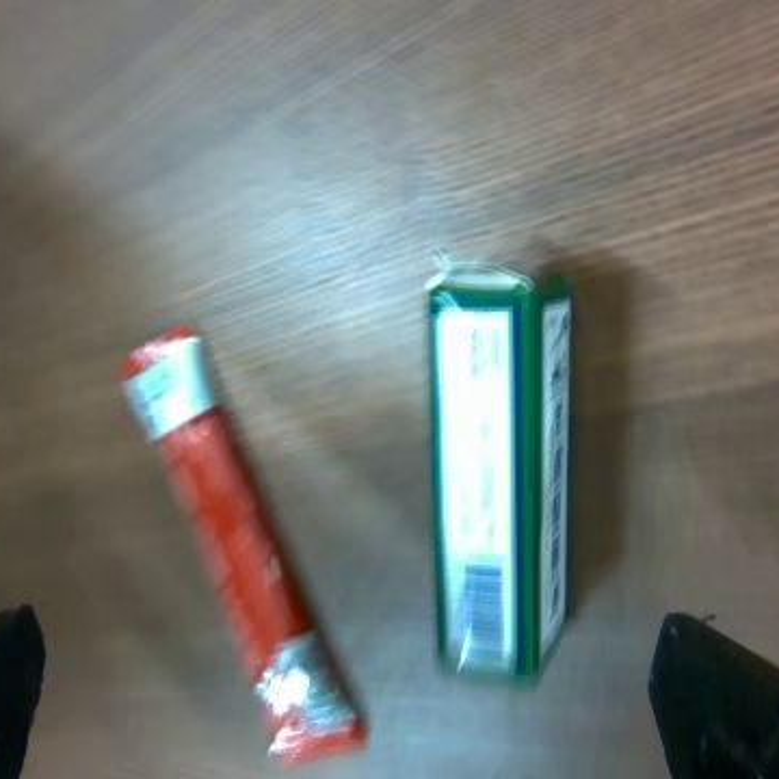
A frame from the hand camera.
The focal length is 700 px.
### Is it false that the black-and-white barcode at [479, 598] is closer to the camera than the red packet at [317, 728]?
no

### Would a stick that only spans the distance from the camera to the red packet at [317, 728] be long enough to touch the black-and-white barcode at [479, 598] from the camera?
yes

